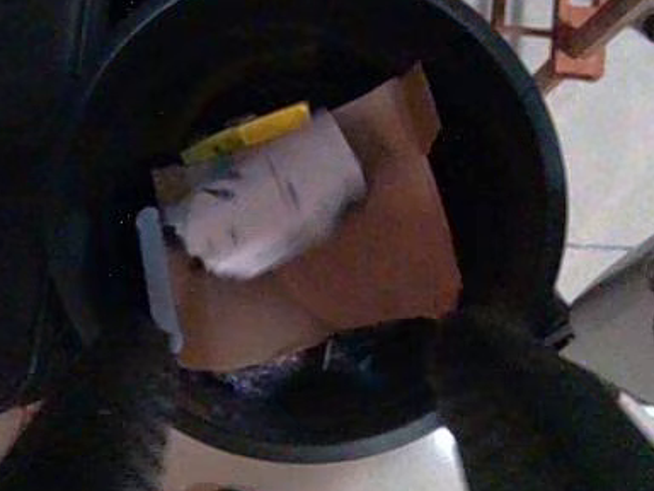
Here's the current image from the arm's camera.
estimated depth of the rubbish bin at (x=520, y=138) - 37 centimetres
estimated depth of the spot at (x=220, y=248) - 42 centimetres
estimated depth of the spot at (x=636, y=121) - 65 centimetres
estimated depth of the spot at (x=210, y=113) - 46 centimetres
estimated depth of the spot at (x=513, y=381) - 8 centimetres
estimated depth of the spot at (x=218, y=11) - 38 centimetres
